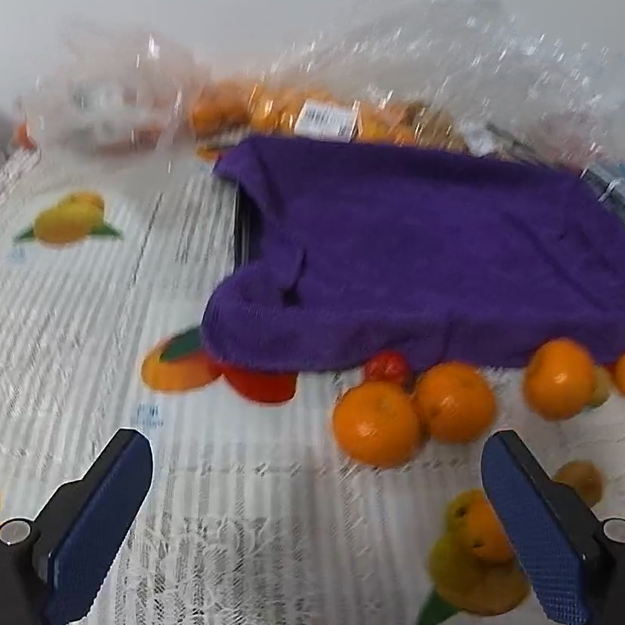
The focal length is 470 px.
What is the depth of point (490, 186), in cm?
40.0
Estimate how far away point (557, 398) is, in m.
0.219
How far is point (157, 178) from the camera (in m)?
0.364
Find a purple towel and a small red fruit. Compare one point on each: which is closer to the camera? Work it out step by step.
Purple towel: pixel (447, 247), depth ≈ 33.3 cm
Small red fruit: pixel (387, 365), depth ≈ 22.6 cm
Compare the depths: 22.6 < 33.3
Answer: small red fruit
